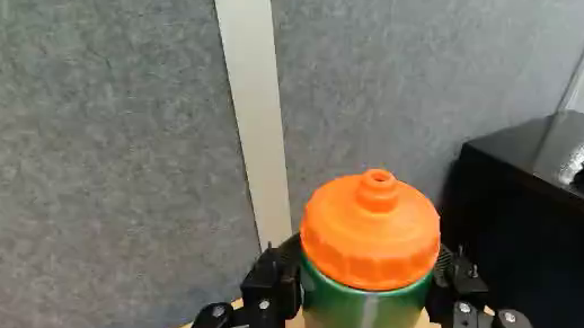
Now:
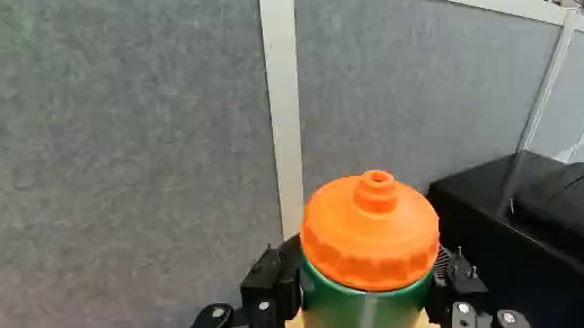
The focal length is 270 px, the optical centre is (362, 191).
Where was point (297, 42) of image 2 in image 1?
out of view
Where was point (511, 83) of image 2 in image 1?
[569, 12]
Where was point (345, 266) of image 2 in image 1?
moved
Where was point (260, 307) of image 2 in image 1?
on the gripper
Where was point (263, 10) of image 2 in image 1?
out of view
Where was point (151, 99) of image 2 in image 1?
out of view
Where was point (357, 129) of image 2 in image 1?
[371, 36]
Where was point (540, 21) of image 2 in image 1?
out of view
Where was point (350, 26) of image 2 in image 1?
out of view
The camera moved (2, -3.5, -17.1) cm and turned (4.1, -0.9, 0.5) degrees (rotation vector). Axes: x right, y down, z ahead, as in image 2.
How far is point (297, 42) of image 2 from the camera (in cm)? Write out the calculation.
Same point in image 1: out of view, so can't triangulate
Estimated depth: about 34.2 cm
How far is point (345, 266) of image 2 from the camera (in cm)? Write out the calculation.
Same point in image 1: it moved, so can't triangulate
Estimated depth: about 11.5 cm
